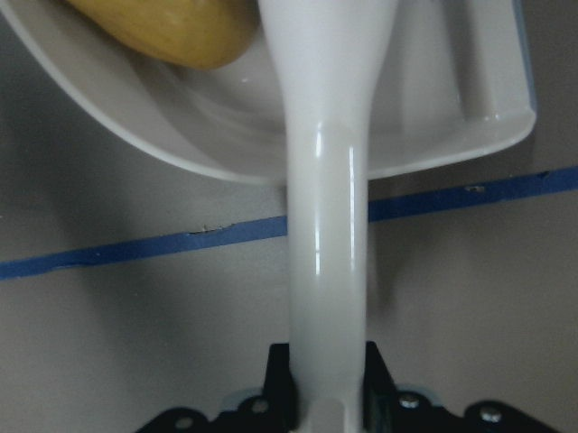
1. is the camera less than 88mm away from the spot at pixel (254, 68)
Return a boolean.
false
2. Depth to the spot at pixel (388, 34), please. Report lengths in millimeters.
approx. 121mm
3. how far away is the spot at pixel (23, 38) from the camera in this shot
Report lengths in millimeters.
approx. 133mm
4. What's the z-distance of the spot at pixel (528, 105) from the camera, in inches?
approx. 7in
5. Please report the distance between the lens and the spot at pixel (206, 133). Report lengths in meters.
approx. 0.18m
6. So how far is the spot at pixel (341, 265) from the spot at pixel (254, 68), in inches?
approx. 4in
